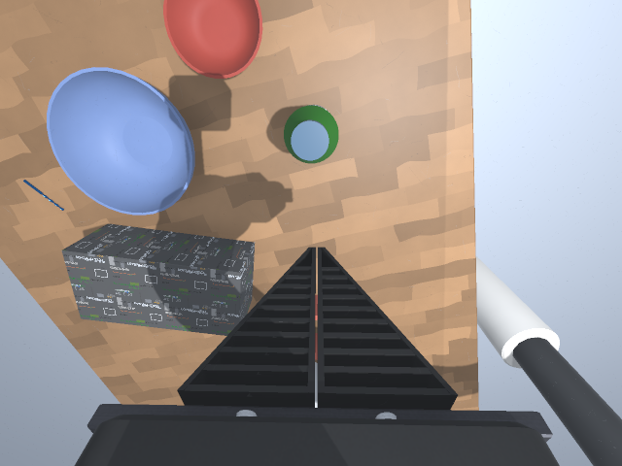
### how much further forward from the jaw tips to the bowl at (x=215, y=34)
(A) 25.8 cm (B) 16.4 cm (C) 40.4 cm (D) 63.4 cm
A

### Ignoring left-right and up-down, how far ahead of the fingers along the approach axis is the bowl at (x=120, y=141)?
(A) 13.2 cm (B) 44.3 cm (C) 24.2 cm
C

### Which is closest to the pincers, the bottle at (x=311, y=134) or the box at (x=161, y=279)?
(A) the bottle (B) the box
A

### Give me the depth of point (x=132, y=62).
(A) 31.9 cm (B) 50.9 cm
A

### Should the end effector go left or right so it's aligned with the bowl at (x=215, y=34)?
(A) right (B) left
B

